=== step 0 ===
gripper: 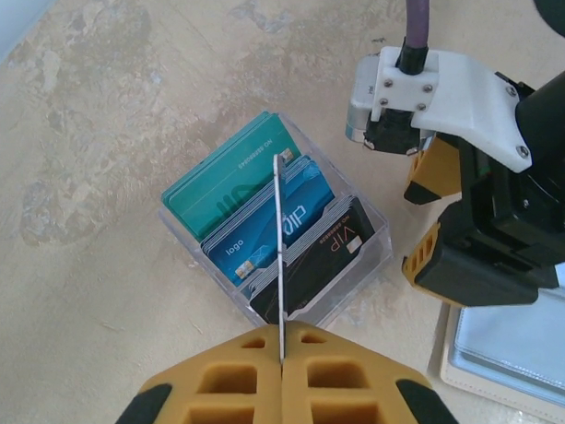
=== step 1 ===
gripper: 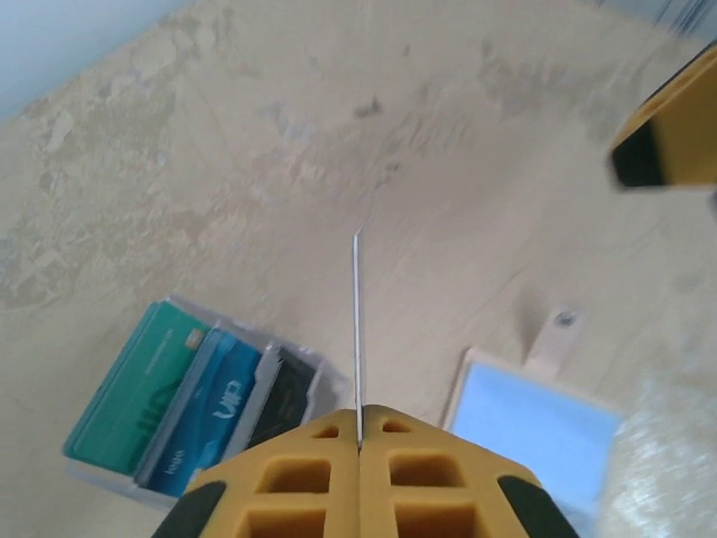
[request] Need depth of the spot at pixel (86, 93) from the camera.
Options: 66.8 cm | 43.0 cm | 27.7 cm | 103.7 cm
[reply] 43.0 cm
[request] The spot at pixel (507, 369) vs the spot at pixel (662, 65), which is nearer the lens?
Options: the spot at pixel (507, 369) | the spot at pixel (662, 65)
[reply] the spot at pixel (507, 369)
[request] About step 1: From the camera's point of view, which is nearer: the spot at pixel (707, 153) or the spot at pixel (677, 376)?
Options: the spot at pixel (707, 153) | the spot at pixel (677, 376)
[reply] the spot at pixel (707, 153)
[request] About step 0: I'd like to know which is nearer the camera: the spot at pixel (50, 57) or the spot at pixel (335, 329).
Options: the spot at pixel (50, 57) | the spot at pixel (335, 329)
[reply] the spot at pixel (335, 329)
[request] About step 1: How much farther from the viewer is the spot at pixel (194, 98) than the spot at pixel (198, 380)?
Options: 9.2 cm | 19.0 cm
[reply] 19.0 cm
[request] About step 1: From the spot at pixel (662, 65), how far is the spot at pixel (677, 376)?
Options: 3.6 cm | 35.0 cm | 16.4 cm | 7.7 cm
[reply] 35.0 cm
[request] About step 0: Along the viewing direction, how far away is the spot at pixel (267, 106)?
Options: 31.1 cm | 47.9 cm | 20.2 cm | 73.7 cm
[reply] 31.1 cm
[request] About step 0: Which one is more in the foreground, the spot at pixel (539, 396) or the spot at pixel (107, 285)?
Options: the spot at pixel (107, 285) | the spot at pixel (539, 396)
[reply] the spot at pixel (539, 396)
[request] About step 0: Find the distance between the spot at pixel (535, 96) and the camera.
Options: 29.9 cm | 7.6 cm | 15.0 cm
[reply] 15.0 cm
